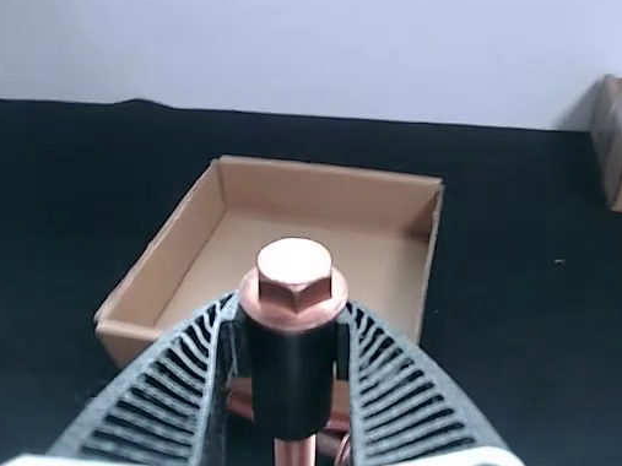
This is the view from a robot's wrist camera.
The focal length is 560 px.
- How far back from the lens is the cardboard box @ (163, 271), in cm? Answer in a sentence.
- It's roughly 34.4 cm from the lens.
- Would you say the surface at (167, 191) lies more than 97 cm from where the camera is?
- No
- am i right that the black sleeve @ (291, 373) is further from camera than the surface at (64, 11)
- No
